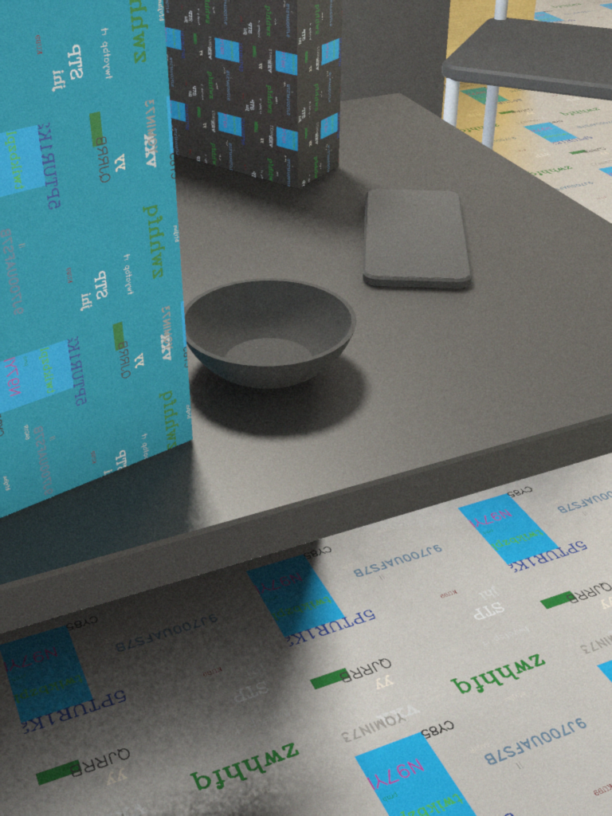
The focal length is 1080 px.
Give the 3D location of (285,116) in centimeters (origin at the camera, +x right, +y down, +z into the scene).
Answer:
(-1.6, -23.3, 86.1)

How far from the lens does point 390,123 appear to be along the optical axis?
1021 millimetres

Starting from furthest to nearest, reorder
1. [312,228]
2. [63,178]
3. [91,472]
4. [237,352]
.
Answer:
[312,228] → [237,352] → [91,472] → [63,178]

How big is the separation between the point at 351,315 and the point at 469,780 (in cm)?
84.8

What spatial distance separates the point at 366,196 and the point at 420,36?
2.16 m

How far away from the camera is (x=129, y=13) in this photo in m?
0.46

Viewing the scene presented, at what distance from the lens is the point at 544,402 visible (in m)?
0.63

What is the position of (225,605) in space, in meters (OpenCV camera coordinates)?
(-0.116, 0.284, 1.550)

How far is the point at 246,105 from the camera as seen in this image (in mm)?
879

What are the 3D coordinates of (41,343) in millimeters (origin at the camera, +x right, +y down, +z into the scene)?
(-124, -31, 507)

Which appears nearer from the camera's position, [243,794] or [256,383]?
[256,383]

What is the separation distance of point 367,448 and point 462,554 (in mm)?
1089

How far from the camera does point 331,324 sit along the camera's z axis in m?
0.67

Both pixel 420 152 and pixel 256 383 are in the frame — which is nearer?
pixel 256 383

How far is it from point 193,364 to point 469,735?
87.0 centimetres

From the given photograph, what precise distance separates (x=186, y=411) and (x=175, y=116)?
43.2 centimetres

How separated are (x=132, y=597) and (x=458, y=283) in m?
0.96

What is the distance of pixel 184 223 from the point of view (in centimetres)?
83.3

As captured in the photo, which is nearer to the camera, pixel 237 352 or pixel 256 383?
pixel 256 383

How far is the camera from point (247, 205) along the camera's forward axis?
33.95 inches

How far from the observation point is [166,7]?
881 millimetres

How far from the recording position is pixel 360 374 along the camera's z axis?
2.146ft

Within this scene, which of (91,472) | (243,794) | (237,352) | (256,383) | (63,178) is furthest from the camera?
(243,794)
